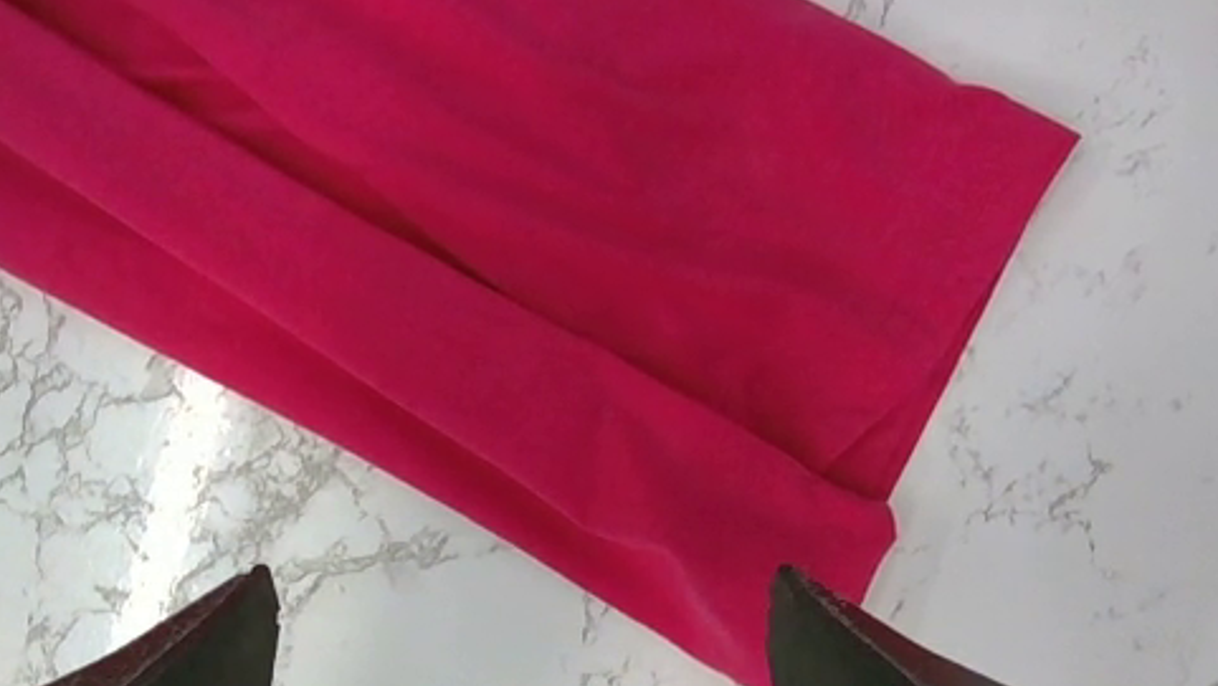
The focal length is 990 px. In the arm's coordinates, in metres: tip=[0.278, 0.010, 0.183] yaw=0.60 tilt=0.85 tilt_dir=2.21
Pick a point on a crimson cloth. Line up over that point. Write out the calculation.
Crimson cloth: at (431, 145)
Going straight down, the gripper lands at: (552, 520)
Offset right in the image ≈ -0.035 m
Offset up in the image ≈ 0.116 m
Image right, in the arm's axes = (cos(yaw), sin(yaw)) = (cos(0.60), sin(0.60)) = (0.825, 0.565)
Image up, in the arm's axes = (-sin(yaw), cos(yaw)) = (-0.565, 0.825)
Move = offset right * image right + offset up * image up = -0.035 * (0.825, 0.565) + 0.116 * (-0.565, 0.825) = (-0.094, 0.076) m
Goal = tip + move = (0.278, 0.010) + (-0.094, 0.076) = (0.184, 0.086) m
Distance to move = sqrt((-0.094)^2 + 0.076^2) = 0.121 m
Lined up before moving (within 0.02 m)? 0.121 >= 0.02, so no
